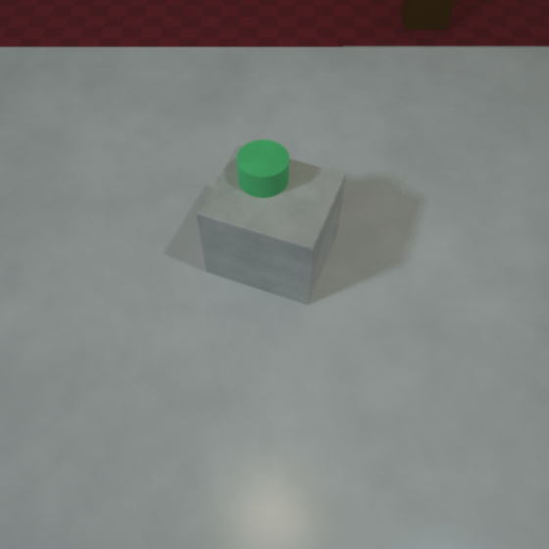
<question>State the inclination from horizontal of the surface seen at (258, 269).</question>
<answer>90°</answer>
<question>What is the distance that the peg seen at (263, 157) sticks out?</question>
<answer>1.8 centimeters</answer>
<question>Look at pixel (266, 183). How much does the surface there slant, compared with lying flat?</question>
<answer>90°</answer>
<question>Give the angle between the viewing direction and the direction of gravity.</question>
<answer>34°</answer>
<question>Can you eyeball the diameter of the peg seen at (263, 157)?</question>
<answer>3.2 centimeters</answer>
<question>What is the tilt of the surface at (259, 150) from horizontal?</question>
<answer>0°</answer>
